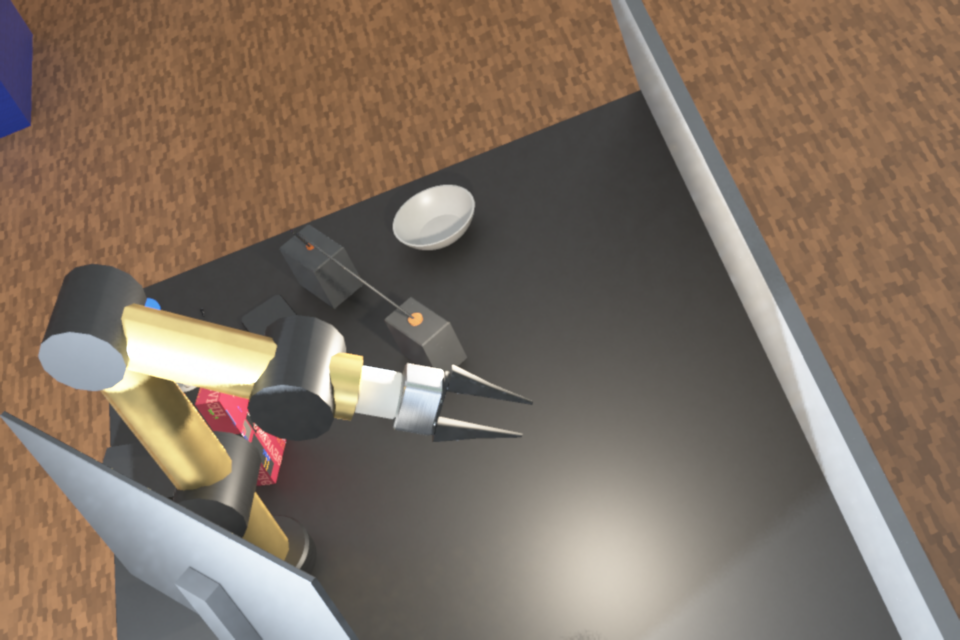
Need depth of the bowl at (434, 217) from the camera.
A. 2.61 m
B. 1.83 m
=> A.
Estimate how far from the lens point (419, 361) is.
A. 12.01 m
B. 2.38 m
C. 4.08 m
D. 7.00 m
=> B.
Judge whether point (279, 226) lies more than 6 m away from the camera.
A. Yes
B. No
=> B.
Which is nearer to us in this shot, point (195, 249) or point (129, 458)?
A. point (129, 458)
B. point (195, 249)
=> A.
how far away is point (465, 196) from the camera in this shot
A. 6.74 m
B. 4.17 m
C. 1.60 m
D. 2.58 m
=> D.
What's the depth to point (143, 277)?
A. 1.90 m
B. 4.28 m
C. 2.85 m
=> B.
